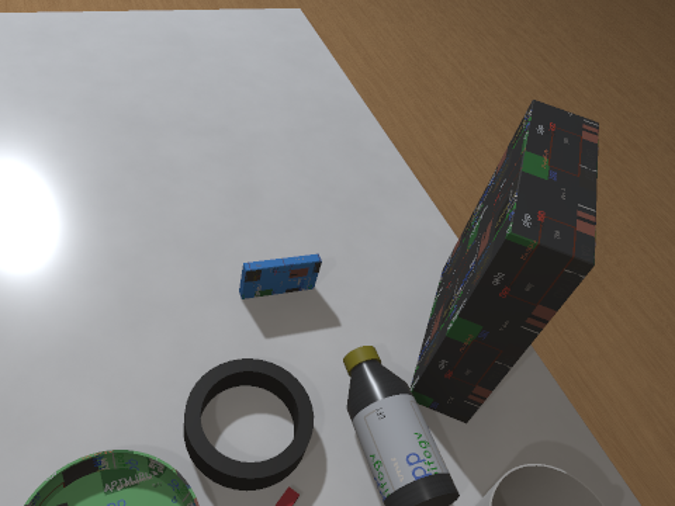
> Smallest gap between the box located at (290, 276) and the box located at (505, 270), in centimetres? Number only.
11.5
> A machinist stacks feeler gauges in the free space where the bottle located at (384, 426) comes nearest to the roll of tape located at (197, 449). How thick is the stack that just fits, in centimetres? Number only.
2.8
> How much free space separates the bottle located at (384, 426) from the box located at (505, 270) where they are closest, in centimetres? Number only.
1.2
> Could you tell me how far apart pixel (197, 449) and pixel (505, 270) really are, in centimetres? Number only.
25.2
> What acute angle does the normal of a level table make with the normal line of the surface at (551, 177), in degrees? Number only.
0
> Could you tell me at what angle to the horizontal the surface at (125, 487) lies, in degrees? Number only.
0
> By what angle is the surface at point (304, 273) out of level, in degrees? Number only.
90
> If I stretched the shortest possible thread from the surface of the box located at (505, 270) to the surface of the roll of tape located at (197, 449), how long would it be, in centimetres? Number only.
9.2
